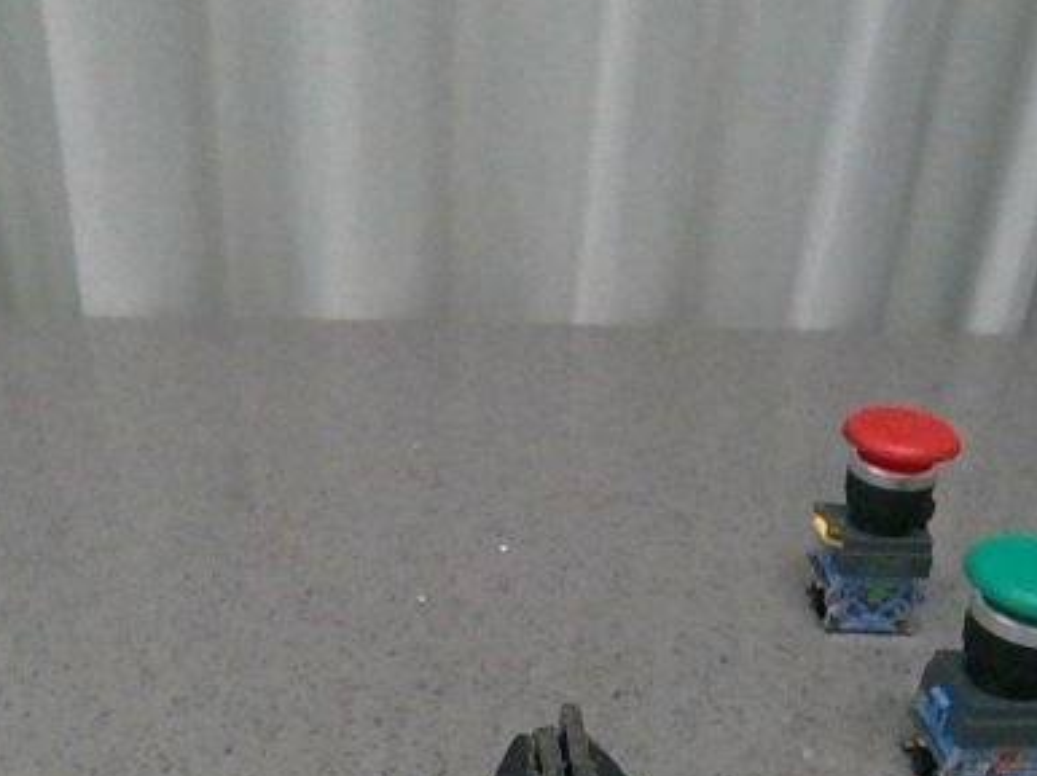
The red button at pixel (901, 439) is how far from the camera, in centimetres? 35.6 centimetres
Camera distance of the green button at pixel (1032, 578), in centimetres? 28.3 centimetres
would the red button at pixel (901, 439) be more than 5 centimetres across no
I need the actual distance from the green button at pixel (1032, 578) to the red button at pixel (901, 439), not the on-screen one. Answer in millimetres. 85 millimetres
